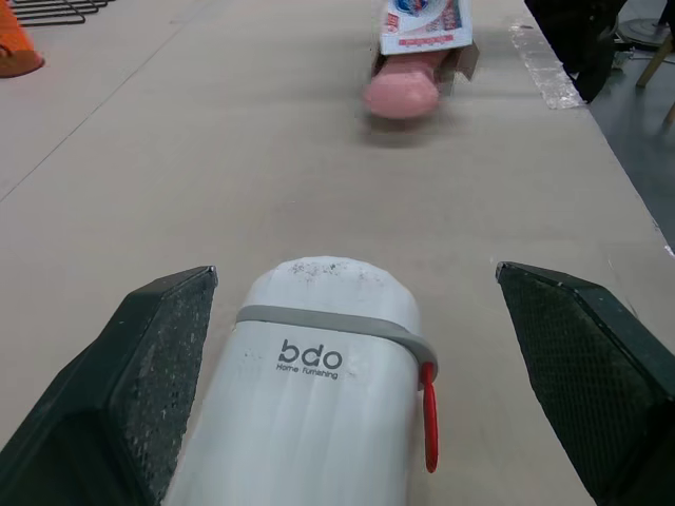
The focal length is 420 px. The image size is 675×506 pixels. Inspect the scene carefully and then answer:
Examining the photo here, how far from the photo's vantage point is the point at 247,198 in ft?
0.795

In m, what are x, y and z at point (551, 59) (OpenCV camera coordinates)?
(0.181, -0.164, 0.348)

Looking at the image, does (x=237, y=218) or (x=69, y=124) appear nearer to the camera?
(x=237, y=218)

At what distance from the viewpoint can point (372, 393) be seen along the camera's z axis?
0.116m

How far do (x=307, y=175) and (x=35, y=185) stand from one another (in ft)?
0.596

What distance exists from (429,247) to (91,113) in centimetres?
30.1

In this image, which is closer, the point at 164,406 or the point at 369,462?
the point at 164,406

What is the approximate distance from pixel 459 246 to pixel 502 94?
0.171 m

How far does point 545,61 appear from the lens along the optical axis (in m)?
0.346

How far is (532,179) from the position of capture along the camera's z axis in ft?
0.781

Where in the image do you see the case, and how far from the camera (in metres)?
[311,401], 0.113 metres

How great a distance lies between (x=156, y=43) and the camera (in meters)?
0.438

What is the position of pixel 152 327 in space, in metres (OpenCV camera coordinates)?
(-0.030, 0.012, 0.067)

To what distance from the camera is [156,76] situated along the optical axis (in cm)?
37.7

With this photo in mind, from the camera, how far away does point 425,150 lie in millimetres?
267

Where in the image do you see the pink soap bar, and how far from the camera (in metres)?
(401, 89), 0.271 metres

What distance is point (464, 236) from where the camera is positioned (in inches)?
8.25

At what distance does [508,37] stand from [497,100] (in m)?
0.132

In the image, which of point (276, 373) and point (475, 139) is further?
point (475, 139)
